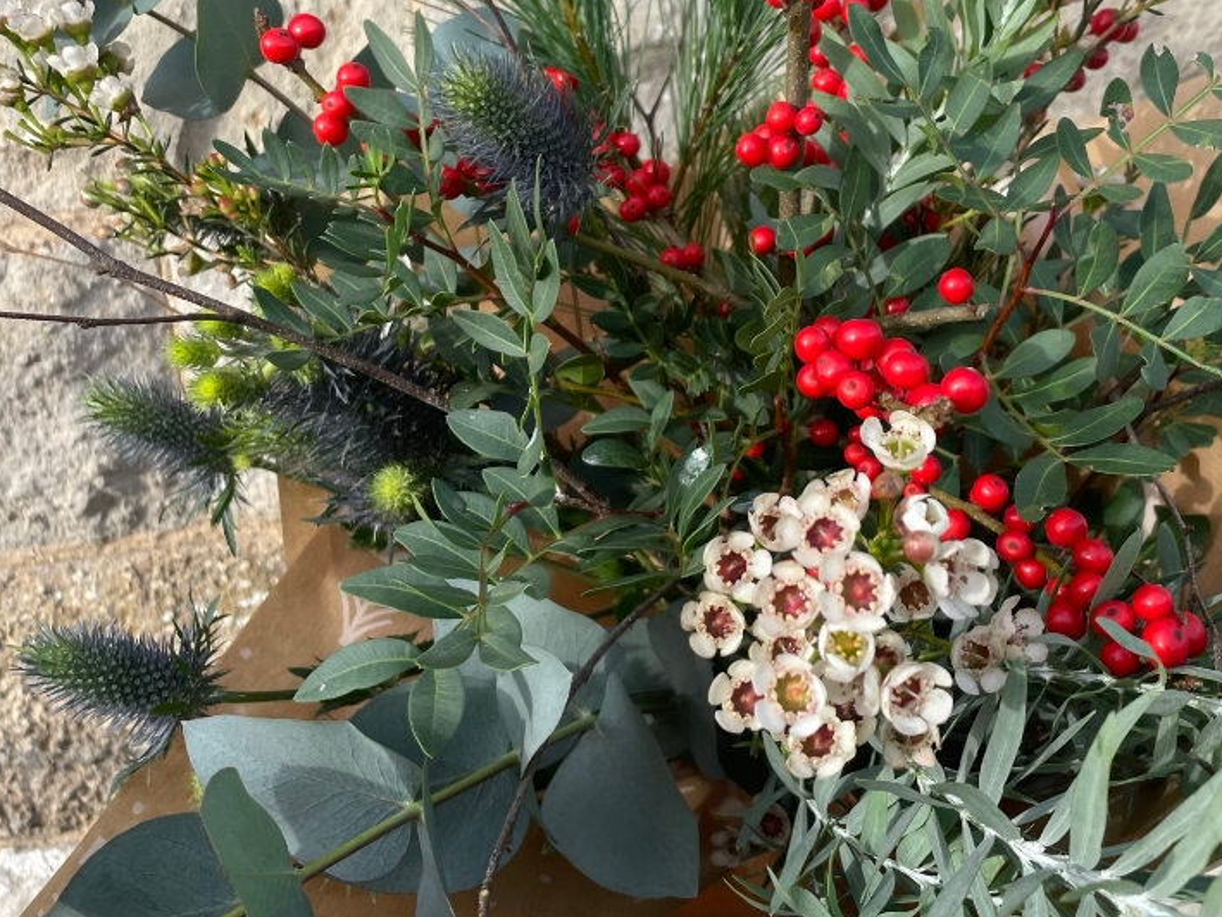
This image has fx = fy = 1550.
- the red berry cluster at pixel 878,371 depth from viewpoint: 36.6 centimeters
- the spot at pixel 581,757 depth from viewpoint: 38.4 centimeters
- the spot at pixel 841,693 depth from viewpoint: 35.2 centimeters
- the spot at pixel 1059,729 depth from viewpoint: 39.0 centimeters
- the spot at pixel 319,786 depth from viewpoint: 36.5 centimeters
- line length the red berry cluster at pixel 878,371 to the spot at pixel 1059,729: 10.5 centimeters
